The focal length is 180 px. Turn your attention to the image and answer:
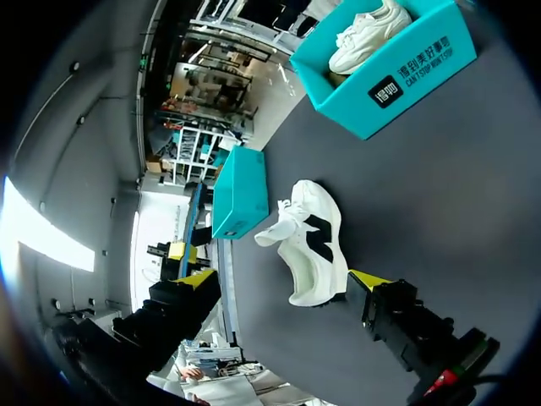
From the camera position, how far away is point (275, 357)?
0.498 metres

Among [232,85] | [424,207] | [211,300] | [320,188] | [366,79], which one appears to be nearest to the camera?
[211,300]

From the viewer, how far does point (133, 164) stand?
3416 millimetres

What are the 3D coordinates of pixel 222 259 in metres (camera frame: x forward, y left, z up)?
(1.239, 0.457, -0.382)

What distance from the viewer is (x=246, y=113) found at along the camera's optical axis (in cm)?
339.6

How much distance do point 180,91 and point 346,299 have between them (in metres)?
5.795

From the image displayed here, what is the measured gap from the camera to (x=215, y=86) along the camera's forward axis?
13.376ft

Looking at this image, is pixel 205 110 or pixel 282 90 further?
pixel 205 110

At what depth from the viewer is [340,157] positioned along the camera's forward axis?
1.283 feet

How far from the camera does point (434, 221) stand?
20.3cm

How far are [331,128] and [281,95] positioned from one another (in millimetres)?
2595

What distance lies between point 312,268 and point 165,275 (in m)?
0.313

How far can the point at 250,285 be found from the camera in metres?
0.734

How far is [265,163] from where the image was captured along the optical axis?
2.415 ft

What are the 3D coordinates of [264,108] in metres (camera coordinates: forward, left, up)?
(2.998, 0.374, 1.894)

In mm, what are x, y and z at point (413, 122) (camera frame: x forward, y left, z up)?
(233, -238, 158)

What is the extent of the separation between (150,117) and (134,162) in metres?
1.536

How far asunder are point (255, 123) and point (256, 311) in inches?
132.87

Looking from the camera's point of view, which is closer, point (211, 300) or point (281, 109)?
point (211, 300)

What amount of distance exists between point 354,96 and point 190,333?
334 mm

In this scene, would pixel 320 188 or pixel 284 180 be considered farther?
pixel 284 180

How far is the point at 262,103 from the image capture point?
312.4 centimetres

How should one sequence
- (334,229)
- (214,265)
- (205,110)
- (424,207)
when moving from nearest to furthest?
(424,207) → (334,229) → (214,265) → (205,110)
